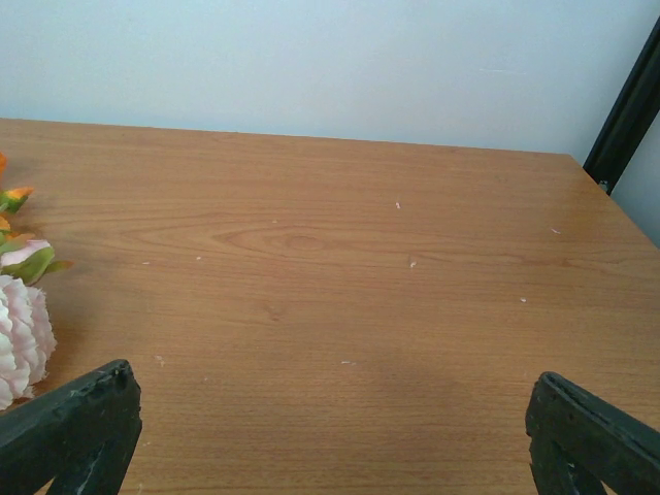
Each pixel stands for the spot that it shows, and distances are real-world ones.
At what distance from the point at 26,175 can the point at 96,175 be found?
6.1 centimetres

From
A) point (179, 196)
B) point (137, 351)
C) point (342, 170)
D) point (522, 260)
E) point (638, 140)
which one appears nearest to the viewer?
point (137, 351)

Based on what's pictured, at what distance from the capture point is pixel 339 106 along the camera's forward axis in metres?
0.441

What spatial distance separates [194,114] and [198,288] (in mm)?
270

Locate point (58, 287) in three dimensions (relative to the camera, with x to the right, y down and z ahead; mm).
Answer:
(-172, 26, 254)

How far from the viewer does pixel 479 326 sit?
24.9 cm

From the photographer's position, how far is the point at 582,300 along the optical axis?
0.892ft

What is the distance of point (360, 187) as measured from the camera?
370 mm

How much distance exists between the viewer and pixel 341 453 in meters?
0.185

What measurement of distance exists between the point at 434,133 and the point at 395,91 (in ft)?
0.220

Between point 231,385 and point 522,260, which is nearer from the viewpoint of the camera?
point 231,385

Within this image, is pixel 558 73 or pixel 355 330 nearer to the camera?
pixel 355 330

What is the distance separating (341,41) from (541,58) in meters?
0.202

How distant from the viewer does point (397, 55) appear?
40.6cm

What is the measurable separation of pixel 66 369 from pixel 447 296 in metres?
0.226

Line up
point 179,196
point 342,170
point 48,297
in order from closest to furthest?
point 48,297
point 179,196
point 342,170

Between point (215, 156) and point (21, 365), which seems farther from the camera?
point (215, 156)

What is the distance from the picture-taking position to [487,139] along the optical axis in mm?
456

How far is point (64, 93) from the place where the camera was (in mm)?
446

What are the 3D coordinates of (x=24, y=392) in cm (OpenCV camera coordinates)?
(-14.3, 6.9, 18.6)

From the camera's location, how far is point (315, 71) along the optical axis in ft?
1.377

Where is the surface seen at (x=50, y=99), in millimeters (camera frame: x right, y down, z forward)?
(-317, -165, 451)

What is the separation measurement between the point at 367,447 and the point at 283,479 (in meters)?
0.041
